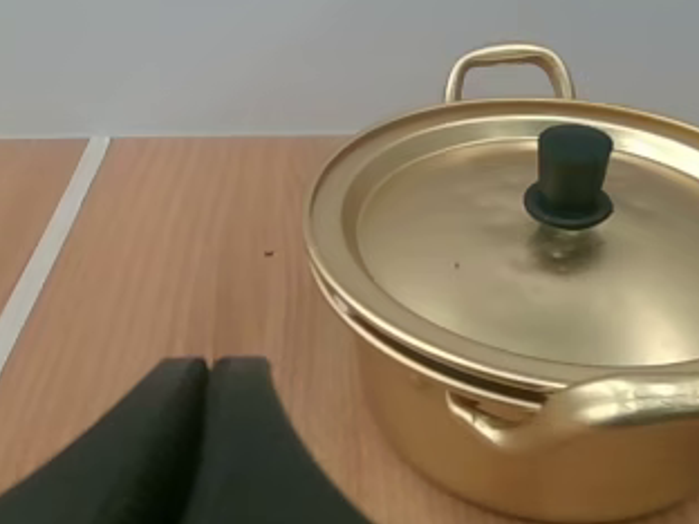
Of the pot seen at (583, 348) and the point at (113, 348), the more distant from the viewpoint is the point at (113, 348).
